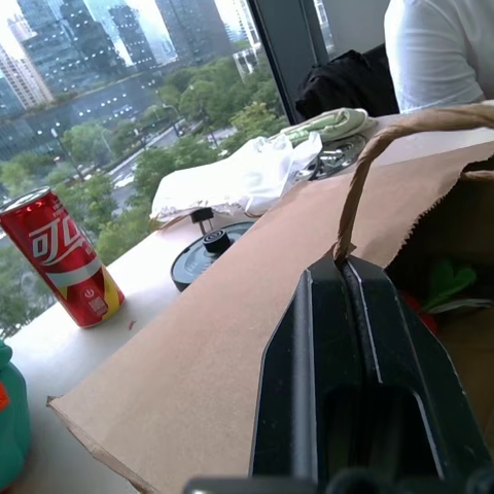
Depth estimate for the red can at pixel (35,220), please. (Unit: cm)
Approx. 39.8 cm
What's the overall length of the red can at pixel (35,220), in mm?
Approx. 151 mm
